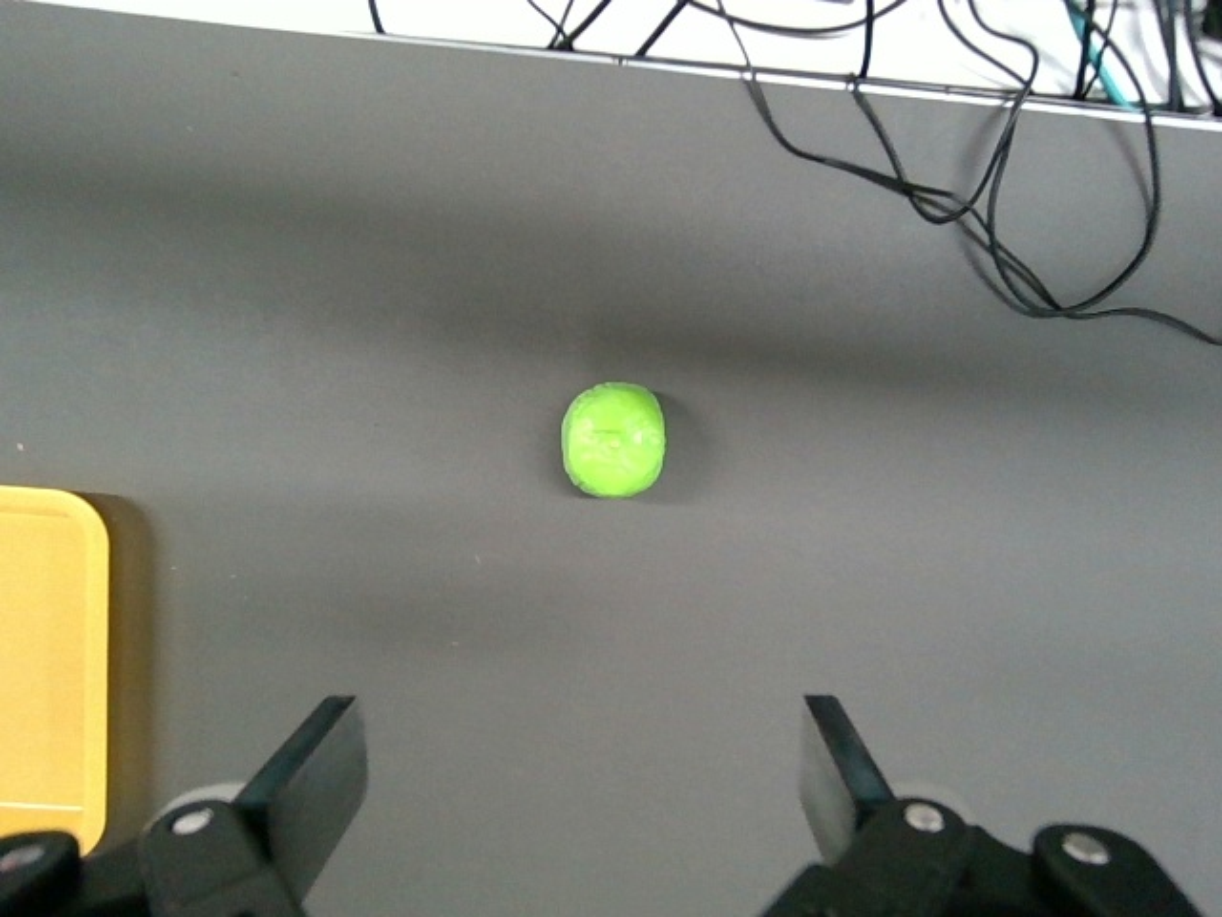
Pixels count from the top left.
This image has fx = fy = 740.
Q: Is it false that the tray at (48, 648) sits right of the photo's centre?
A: yes
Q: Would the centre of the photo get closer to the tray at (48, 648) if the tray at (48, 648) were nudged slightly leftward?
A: no
